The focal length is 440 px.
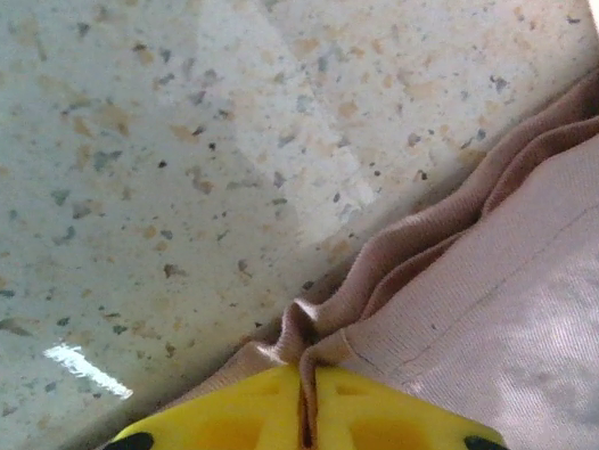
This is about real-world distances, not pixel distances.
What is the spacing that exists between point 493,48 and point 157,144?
0.201 ft

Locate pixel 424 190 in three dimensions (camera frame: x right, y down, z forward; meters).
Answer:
(0.025, -0.007, 0.089)

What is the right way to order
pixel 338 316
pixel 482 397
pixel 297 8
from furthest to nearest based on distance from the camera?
pixel 482 397
pixel 338 316
pixel 297 8

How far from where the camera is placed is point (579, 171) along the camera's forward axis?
83 mm

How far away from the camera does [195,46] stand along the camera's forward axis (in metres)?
0.062

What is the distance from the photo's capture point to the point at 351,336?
81 mm

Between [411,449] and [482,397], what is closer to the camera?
[411,449]

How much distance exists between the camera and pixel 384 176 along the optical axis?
0.273 ft

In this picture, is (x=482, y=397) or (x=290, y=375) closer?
(x=290, y=375)

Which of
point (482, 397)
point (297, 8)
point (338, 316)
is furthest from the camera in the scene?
point (482, 397)

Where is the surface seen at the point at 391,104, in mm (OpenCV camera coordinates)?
(16, -21, 77)

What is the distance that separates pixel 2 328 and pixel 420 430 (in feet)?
0.219

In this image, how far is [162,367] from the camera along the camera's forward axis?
0.276ft

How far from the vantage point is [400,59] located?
0.074 metres

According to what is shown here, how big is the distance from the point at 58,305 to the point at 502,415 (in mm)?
105

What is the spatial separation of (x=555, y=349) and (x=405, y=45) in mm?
81

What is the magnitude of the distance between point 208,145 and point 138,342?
0.038m

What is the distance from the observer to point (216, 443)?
70 millimetres

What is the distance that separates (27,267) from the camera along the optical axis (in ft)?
0.218

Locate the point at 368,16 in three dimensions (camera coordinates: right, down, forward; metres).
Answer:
(0.011, -0.032, 0.068)

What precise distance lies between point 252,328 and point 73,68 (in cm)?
5.5

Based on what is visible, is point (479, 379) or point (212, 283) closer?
point (212, 283)

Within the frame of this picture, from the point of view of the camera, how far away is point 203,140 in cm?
6.8
